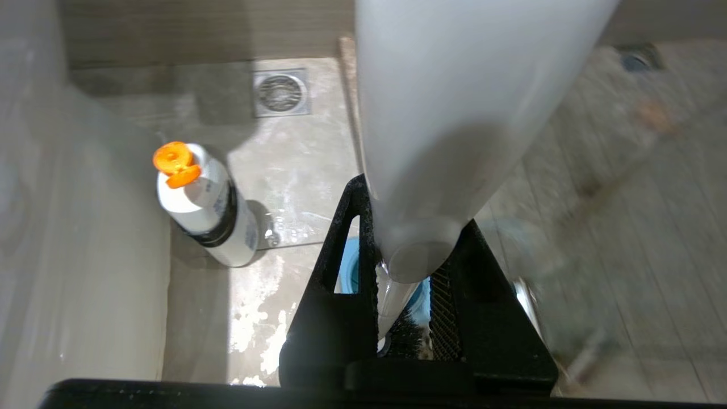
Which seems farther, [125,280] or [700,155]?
[700,155]

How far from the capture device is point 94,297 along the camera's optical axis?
364 millimetres

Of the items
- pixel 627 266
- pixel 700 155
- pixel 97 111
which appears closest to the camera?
pixel 97 111

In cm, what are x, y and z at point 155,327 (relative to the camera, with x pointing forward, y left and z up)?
(48.3, 27.9, -16.4)

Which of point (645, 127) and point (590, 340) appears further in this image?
point (645, 127)

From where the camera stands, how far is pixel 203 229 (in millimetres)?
379

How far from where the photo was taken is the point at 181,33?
23.76 inches

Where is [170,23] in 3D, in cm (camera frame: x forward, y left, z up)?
(58.1, 31.1, 29.1)

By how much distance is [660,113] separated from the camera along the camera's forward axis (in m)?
0.730

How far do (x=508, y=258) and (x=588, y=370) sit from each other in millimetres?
191

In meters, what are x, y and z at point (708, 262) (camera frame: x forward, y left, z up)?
(0.618, -0.590, -0.099)

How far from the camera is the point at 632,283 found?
0.587 m

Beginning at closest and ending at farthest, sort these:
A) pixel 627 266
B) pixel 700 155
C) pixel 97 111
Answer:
1. pixel 97 111
2. pixel 627 266
3. pixel 700 155

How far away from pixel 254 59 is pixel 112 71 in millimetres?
248

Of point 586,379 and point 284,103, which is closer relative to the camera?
point 586,379

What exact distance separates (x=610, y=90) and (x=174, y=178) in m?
0.822

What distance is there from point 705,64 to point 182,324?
1151 mm

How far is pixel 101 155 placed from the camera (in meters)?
0.402

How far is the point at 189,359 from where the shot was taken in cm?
50.0

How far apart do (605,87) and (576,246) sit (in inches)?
14.57

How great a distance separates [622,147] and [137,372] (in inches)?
34.02

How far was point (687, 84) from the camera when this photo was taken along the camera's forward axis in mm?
767

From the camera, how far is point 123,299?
1.370 feet
